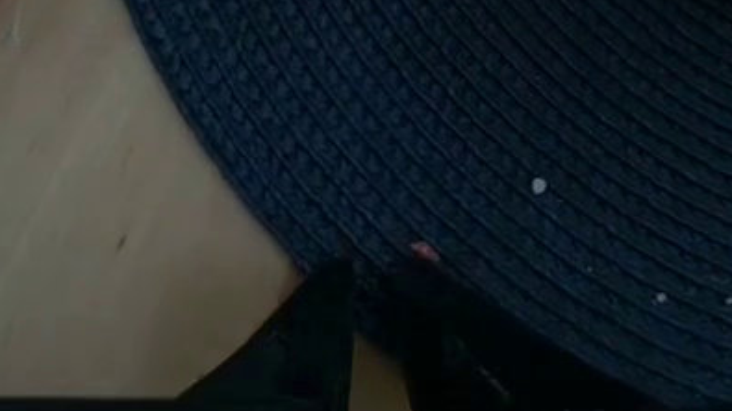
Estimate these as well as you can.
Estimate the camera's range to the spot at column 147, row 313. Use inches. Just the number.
3.8
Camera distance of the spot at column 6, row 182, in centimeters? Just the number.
9.5
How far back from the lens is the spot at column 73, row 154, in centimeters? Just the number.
9.9
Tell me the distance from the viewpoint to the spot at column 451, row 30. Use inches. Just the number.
4.6
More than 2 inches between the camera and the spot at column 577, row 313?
Yes
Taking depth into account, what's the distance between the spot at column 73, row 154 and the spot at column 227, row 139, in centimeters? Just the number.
2.6
